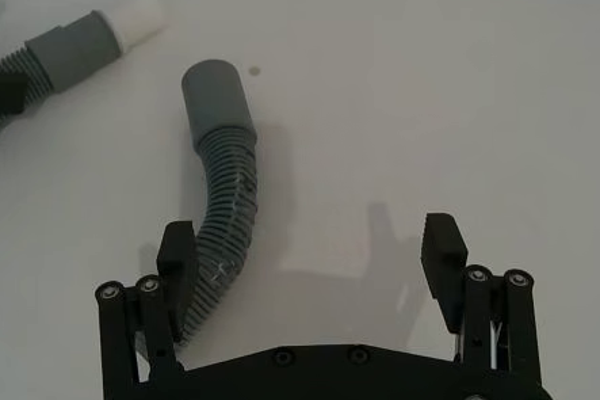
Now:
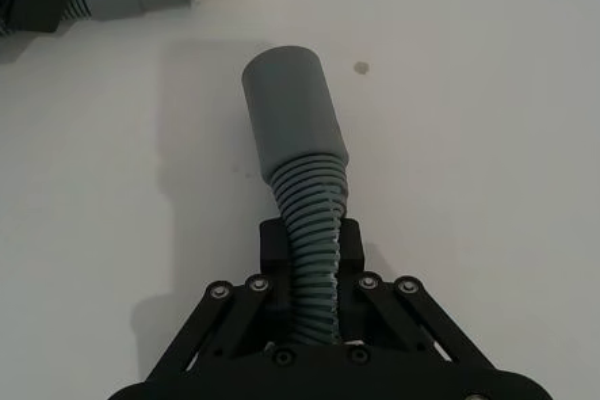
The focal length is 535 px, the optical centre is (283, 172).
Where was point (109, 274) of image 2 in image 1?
[67, 241]
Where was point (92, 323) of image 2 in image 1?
[57, 274]
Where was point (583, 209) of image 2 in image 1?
[393, 162]
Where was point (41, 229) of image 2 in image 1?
[19, 216]
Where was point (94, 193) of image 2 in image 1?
[55, 188]
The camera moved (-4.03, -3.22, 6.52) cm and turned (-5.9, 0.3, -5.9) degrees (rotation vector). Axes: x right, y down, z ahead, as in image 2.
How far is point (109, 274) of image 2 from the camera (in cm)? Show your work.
In image 1: (67, 241)
Lens distortion: small
Corrected for the turn = (67, 241) rotated by (5.9, -0.3, 5.9) degrees = (62, 163)
Parallax in y = 163 - 274 = -111 px
Pixels from centre = 163 - 172 = -9 px
Depth = (focal length * move down - pixels from centre * move ahead) / parallax = (535 * (-3.22) - (-9) * 6.52) / (-111) = (-1722.7 - (-58.68)) / (-111) = -1664.02 / (-111) = 15.0 cm
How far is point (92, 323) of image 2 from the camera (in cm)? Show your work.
In image 1: (57, 274)
Lens distortion: small
Corrected for the turn = (57, 274) rotated by (5.9, -0.3, 5.9) degrees = (50, 195)
Parallax in y = 195 - 323 = -128 px
Pixels from centre = 195 - 172 = 23 px
Depth = (focal length * move down - pixels from centre * move ahead) / parallax = (535 * (-3.22) - 23 * 6.52) / (-128) = (-1722.7 - 149.96) / (-128) = -1872.66 / (-128) = 14.6 cm
